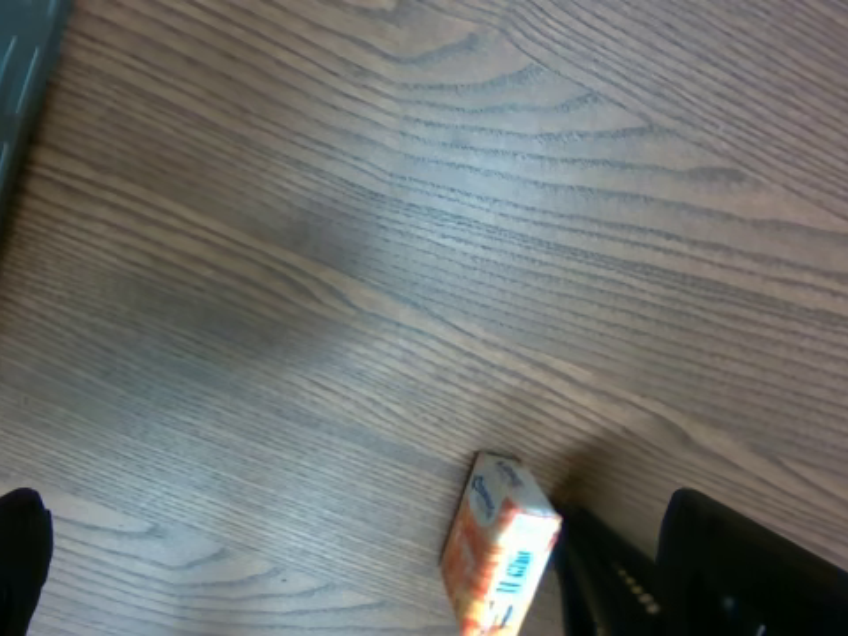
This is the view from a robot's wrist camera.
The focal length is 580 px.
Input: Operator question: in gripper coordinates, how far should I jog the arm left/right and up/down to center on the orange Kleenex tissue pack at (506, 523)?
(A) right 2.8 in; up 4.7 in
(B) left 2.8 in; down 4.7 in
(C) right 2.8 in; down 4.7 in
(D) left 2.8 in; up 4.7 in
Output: C
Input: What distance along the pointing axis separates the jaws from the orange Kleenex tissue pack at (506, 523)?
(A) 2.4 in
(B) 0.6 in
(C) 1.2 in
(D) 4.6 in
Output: D
